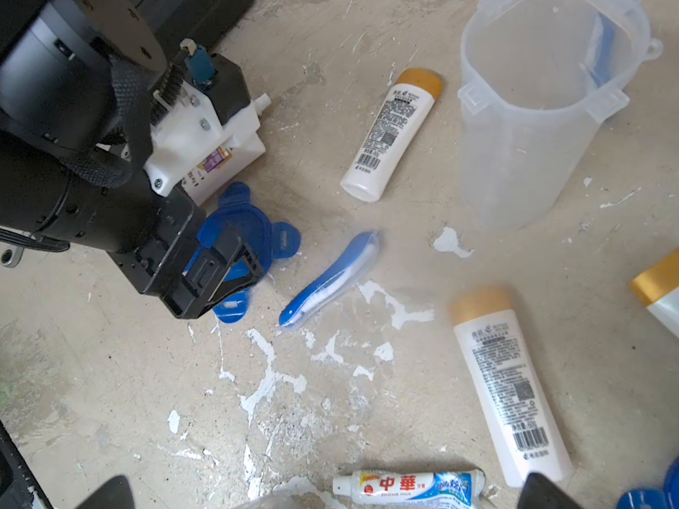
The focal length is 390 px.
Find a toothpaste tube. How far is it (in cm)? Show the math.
Pixel: (446, 492)
Opposite edges: (335, 477), (480, 493)
Size in the image = √((480 - 335)² + (493 - 477)²) = 146 px
Physical size ≈ 9.6 cm
Depth = focal length · physical size / size in the image = 390 · 9.6 / 146 = 25.6 cm
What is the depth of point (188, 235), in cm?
25.4
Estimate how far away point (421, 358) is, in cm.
29.6
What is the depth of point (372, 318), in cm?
31.5
